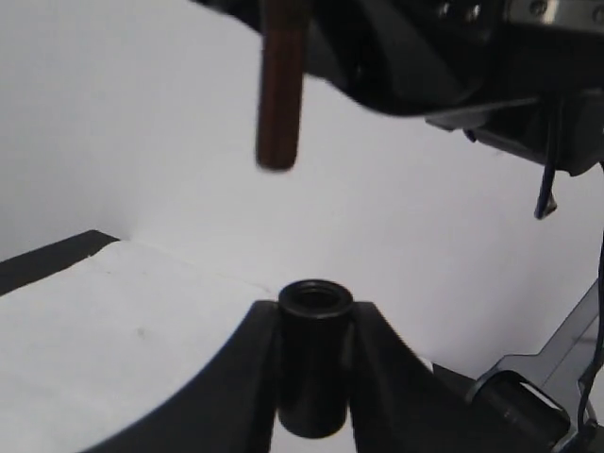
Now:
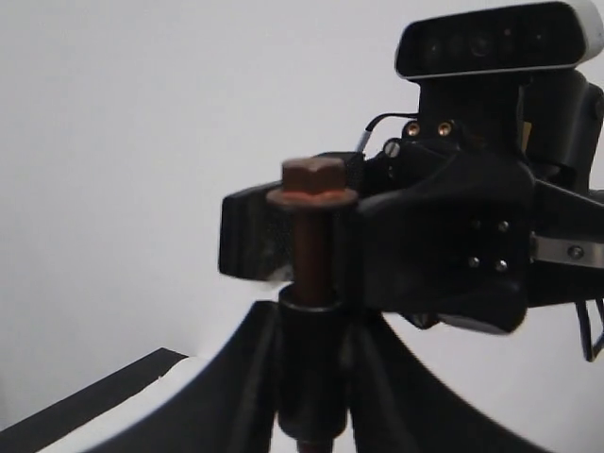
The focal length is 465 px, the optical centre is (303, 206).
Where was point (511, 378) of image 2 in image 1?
[435, 282]
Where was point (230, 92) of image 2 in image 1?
out of view
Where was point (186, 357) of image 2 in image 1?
[118, 240]
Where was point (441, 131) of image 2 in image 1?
moved
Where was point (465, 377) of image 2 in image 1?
[394, 278]
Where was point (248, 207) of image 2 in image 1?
moved
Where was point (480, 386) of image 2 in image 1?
[407, 287]
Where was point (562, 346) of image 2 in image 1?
[488, 256]
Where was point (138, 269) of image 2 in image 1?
[68, 144]
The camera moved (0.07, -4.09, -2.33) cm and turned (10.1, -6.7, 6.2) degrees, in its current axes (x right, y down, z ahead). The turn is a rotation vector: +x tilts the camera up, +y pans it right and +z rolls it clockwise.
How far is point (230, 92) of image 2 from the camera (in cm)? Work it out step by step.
Same point in image 1: out of view, so can't triangulate
Depth ≈ 75.6 cm
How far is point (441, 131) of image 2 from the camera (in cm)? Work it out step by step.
Same point in image 1: it moved, so can't triangulate
Depth ≈ 17.9 cm
